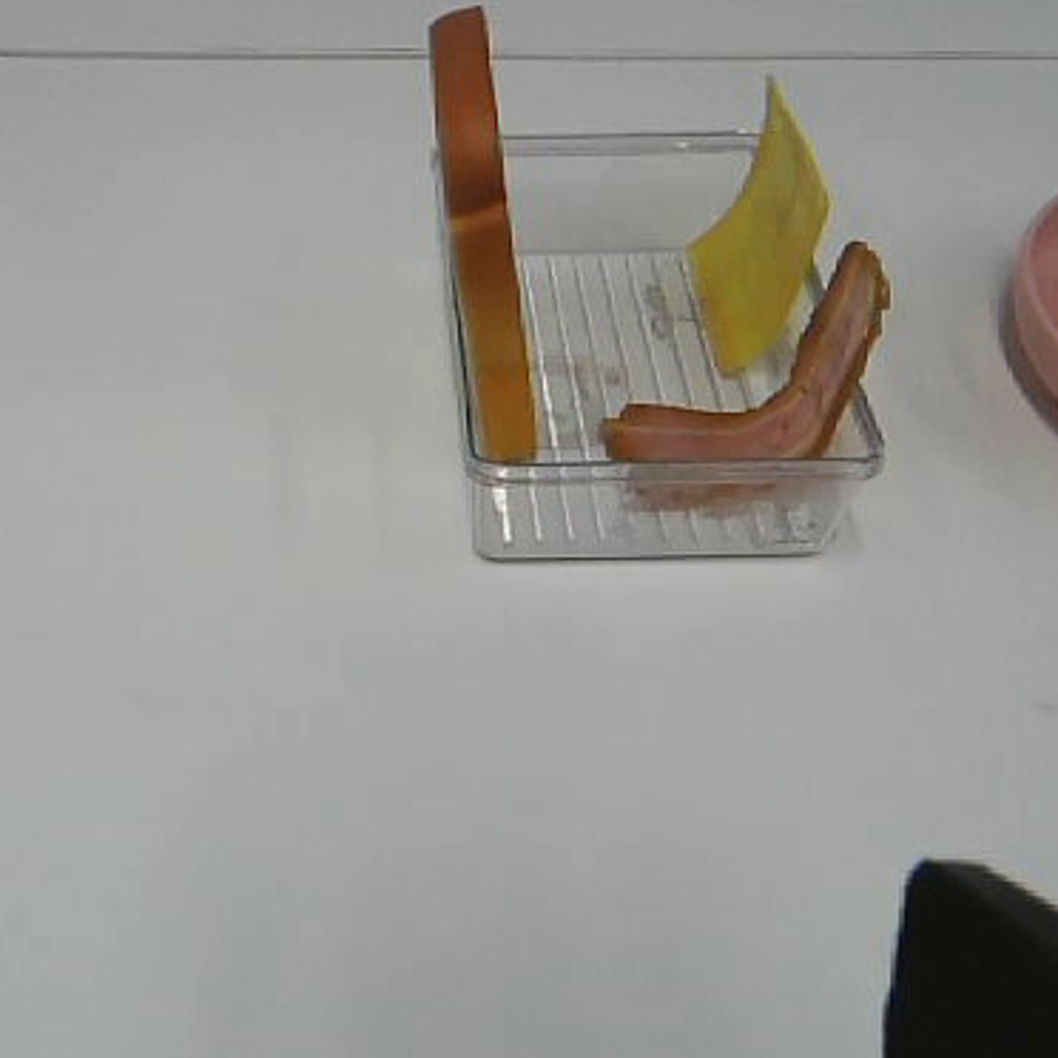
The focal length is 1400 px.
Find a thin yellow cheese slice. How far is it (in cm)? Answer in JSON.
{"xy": [749, 263], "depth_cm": 55.0}
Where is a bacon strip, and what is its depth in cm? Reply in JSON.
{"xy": [794, 428], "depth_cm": 49.7}
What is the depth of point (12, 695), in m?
0.441
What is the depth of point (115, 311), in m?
0.569
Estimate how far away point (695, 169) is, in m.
0.570
